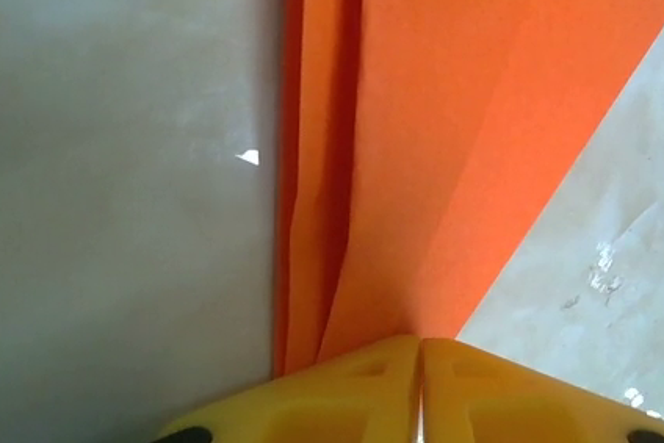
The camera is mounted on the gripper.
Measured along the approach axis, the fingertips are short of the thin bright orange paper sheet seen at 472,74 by 0.01 meters.
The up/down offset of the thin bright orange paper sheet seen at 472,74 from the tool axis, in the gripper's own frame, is 0.04 meters up.
